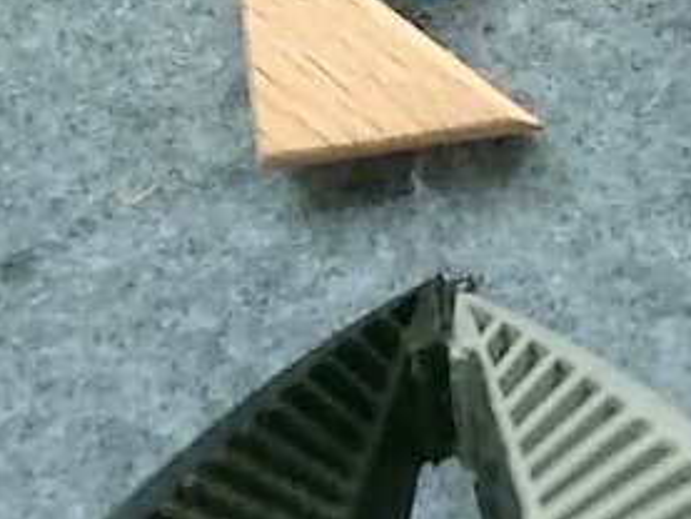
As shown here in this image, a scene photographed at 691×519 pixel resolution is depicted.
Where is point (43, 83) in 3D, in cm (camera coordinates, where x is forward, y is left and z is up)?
(15.6, 4.0, 2.4)

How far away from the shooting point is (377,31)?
0.435 feet

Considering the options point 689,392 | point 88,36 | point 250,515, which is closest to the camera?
point 250,515

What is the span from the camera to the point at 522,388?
11.0cm

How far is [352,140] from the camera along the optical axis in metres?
0.134

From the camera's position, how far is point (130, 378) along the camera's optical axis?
153 mm

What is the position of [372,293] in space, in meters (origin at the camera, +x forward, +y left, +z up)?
(0.143, -0.003, -0.004)

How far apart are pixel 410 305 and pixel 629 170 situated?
31mm

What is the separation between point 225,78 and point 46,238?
1.25 inches

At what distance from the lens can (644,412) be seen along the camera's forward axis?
0.101 m

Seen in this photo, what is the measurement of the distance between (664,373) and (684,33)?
4.1 cm

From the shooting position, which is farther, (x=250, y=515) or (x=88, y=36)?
(x=88, y=36)

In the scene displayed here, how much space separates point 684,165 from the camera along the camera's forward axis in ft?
0.431

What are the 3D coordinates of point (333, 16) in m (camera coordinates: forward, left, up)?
(0.134, 0.002, 0.029)

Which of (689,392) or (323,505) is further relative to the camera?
(689,392)

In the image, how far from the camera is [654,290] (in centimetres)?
13.3

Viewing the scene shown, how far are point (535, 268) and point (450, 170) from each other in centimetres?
1.6

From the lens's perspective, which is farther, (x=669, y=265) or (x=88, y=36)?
(x=88, y=36)

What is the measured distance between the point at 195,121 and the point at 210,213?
12 millimetres

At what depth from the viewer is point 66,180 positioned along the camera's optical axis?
0.509 ft

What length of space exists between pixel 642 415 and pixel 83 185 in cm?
8.4

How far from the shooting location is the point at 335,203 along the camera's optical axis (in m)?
0.145

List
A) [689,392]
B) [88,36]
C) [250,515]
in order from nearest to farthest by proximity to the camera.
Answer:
1. [250,515]
2. [689,392]
3. [88,36]
